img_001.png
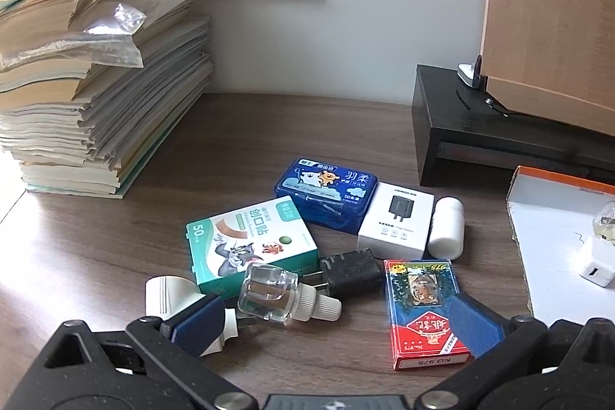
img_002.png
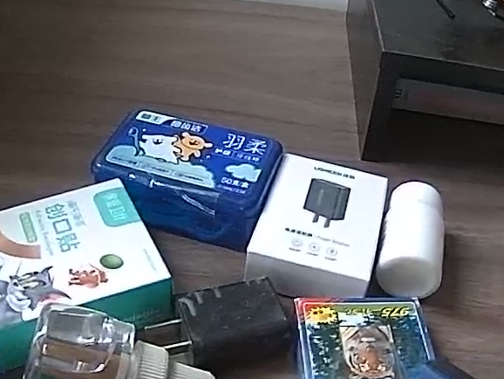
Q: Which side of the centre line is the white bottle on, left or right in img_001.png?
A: right
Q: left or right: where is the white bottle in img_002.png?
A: right
